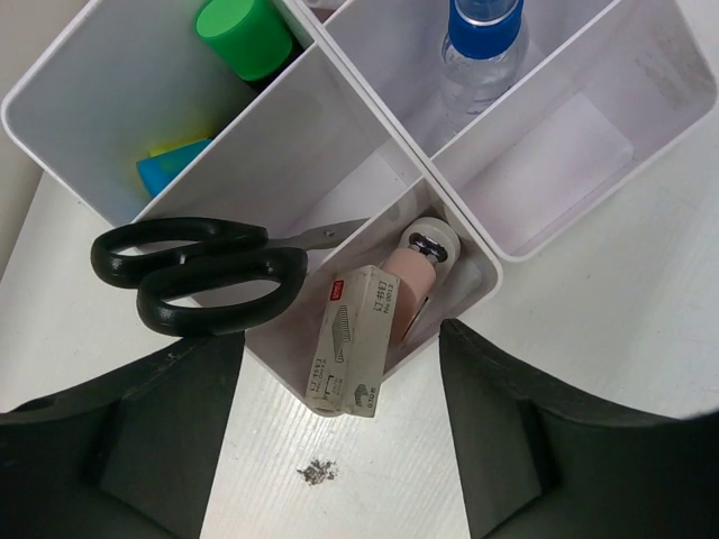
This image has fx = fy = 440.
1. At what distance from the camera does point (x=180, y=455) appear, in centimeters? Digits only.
9.9
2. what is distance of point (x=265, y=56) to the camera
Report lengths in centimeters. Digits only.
16.8
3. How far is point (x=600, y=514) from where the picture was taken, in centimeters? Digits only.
5.8
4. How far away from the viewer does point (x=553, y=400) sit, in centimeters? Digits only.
7.9
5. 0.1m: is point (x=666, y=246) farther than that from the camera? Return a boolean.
True
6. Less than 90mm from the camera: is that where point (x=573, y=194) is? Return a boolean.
False
